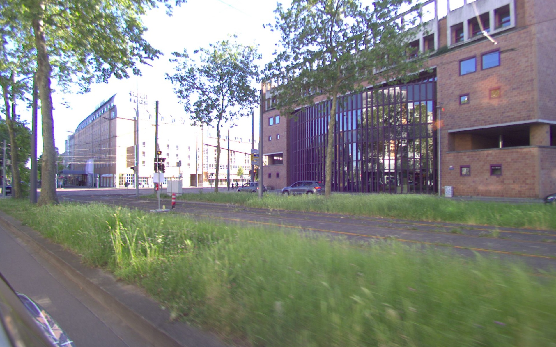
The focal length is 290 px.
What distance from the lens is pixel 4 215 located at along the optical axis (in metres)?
10.5

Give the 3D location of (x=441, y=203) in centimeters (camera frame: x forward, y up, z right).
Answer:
(1161, -115, 648)

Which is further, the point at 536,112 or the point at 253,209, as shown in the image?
the point at 536,112

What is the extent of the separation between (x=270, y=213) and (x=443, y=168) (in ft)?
76.3

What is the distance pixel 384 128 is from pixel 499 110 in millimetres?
10097

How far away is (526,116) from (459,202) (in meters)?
18.9

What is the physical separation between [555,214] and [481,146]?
1030 inches

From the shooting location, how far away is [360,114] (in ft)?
111

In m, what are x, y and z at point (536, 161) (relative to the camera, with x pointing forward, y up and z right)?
(23.42, 0.92, 20.60)

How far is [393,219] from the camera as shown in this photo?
402 inches

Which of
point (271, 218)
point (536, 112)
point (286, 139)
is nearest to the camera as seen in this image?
point (271, 218)

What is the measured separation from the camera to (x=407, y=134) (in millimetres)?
30999

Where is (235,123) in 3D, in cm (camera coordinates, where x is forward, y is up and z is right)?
(2295, 384, -340)

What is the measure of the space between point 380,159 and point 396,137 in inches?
110

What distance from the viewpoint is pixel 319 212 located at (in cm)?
1301

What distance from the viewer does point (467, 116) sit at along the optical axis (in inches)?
1075

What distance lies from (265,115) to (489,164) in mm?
36006

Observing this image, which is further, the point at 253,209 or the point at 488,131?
the point at 488,131

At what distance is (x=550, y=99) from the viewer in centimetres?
2392

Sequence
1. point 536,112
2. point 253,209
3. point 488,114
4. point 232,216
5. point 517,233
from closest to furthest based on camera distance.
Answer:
point 517,233, point 232,216, point 253,209, point 536,112, point 488,114

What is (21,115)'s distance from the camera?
18.3 metres

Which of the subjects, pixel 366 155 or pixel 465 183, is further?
pixel 366 155

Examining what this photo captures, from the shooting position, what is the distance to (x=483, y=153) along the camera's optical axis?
2629 centimetres
